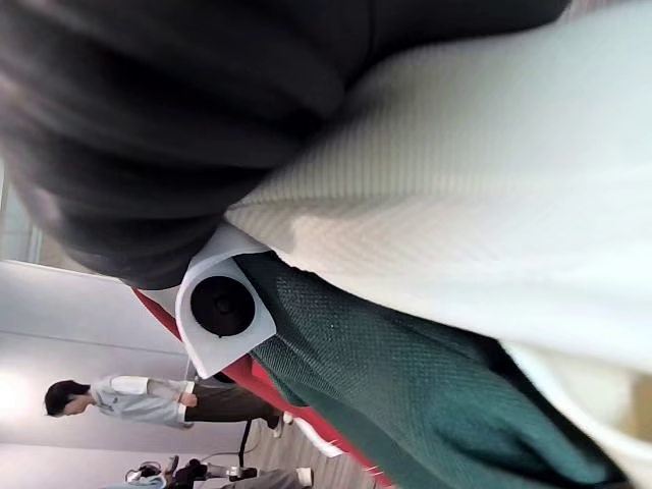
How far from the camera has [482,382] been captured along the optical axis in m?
0.067

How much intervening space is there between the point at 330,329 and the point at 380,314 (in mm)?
13

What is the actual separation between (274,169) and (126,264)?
1.62 inches

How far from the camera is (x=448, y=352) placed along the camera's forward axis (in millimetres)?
70

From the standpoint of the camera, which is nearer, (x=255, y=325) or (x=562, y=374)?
(x=562, y=374)

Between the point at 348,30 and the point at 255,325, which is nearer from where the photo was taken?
the point at 348,30

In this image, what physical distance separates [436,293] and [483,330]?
1.3 cm

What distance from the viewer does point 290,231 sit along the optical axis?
67mm

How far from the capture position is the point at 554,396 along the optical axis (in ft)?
0.203

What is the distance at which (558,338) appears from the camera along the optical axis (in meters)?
0.059

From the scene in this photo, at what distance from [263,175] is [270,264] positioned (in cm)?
2.4

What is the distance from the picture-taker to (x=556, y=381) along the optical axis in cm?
6.2

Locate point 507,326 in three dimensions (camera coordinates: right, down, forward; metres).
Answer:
(0.037, 0.014, 0.061)

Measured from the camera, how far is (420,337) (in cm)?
7.1

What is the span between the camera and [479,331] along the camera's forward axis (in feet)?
0.210

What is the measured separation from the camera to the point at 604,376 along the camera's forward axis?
60mm

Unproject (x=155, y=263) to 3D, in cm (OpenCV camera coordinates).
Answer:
(-3.9, 0.2, 7.3)

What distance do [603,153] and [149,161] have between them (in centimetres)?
7.4

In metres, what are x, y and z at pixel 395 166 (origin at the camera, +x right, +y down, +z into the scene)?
(0.014, -0.017, 0.057)

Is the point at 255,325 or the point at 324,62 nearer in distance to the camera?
the point at 324,62

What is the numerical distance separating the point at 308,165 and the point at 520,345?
5.7 centimetres
